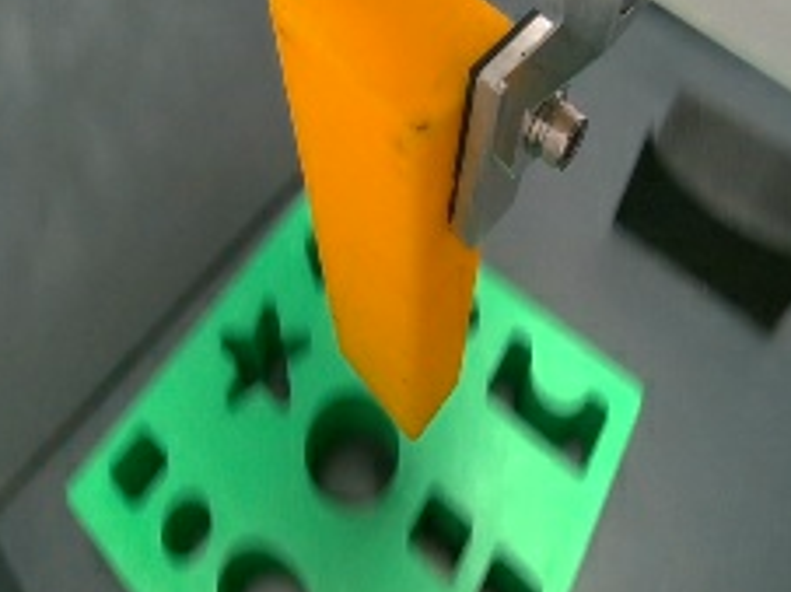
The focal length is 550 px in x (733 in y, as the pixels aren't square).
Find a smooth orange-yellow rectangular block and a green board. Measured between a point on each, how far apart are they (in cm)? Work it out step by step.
Smooth orange-yellow rectangular block: pixel (379, 47), depth ≈ 11.8 cm
Green board: pixel (222, 478), depth ≈ 29.4 cm
Gap across the image ≈ 15.0 cm
Depth gap = 29.4 - 11.8 = 17.6 cm
Straight-line distance = √(gap across the image² + depth gap²) = √(15.0² + 17.6²) = 23.1 cm
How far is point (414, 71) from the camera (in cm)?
11.4
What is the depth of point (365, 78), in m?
0.114
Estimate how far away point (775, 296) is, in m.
0.362
